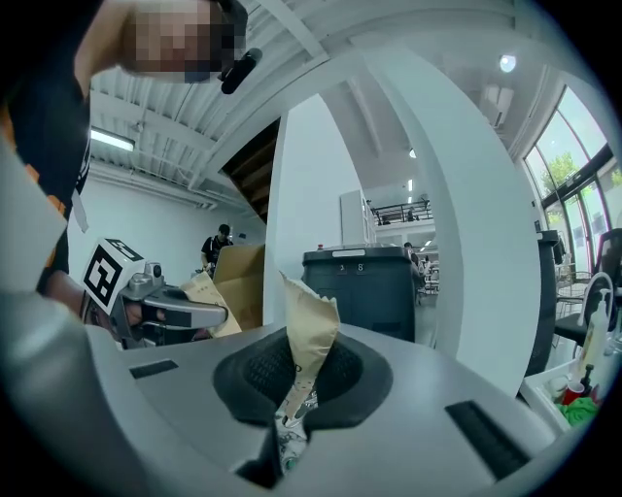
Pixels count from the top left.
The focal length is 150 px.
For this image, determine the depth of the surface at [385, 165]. 4.81 m.
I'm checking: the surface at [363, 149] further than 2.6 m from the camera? Yep.
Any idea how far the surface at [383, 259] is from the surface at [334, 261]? 0.21 m.
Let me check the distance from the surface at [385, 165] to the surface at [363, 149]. 1.10 m.
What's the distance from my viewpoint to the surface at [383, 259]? 0.57 m.
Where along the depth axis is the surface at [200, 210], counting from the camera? 2.87 m.
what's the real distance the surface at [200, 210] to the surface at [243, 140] 2.31 m.
